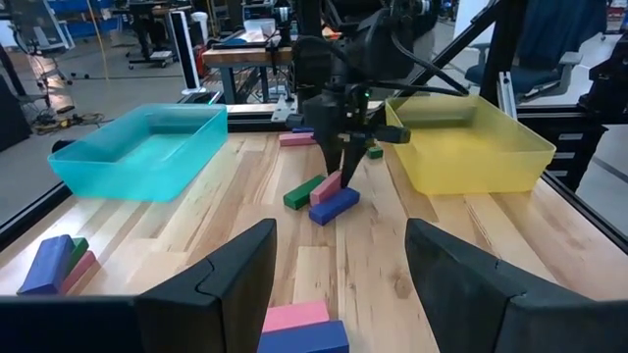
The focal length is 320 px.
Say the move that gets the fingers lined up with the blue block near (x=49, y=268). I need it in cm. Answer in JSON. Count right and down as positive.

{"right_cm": -26.3, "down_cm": 12.5}

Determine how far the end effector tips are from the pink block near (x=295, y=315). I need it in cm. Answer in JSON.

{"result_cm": 19.9}

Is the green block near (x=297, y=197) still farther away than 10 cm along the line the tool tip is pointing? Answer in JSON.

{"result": true}

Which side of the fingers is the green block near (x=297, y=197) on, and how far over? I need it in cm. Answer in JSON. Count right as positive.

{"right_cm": -3.6}

